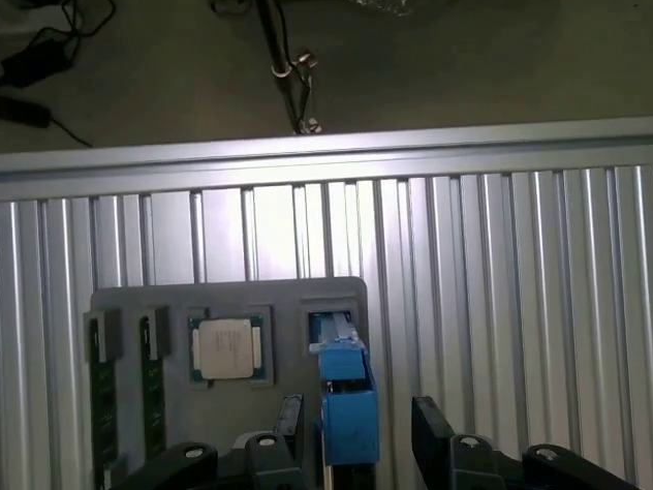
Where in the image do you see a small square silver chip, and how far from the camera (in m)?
(225, 347), 0.283 m

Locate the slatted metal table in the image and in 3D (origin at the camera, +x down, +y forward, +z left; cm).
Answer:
(491, 265), at (1.5, 30.9, -12.6)

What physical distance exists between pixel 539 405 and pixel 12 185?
436mm

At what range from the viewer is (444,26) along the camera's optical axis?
1142 mm

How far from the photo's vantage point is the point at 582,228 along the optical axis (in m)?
0.311

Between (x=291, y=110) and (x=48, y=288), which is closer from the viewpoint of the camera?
(x=48, y=288)

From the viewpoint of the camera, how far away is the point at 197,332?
0.286m

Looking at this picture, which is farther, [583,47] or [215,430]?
[583,47]

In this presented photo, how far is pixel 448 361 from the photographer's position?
1.003ft

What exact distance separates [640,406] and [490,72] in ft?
3.454

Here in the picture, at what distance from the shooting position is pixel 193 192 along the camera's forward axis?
0.312 m

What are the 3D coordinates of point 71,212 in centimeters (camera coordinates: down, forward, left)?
(-2.5, 30.9, 19.5)

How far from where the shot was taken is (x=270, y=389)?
0.965ft

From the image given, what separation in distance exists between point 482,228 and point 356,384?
0.202 m

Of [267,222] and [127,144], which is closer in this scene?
[267,222]

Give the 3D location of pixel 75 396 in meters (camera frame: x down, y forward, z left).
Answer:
(0.115, 0.303, 0.190)

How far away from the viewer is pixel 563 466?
0.088 meters

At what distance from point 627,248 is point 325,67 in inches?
38.74

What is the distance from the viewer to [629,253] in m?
0.311
